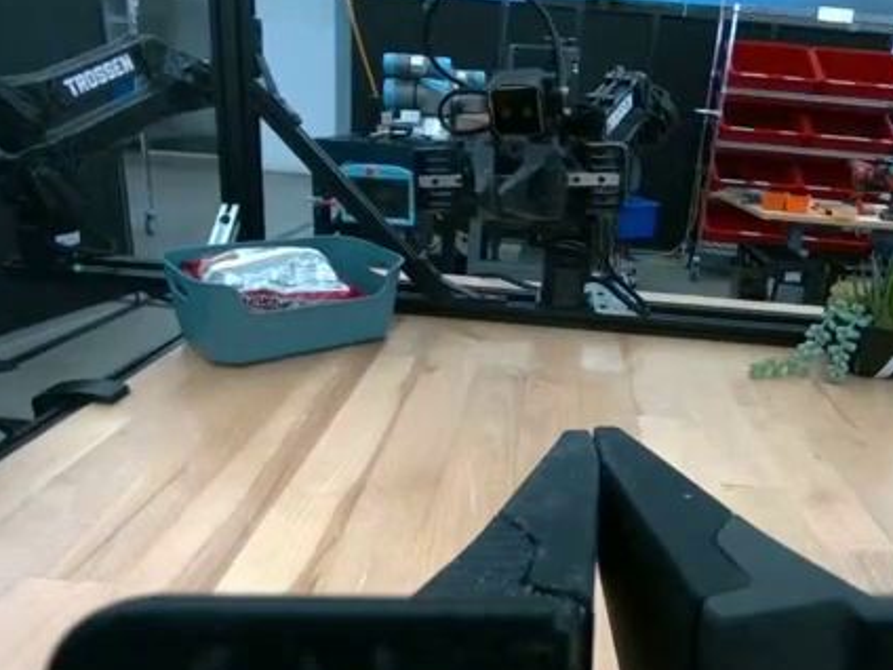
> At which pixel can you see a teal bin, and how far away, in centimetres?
column 293, row 319, 60.0cm
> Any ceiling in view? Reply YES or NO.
NO
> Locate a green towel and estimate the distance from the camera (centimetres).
Not in this picture
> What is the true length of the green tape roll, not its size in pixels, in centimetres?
Not found
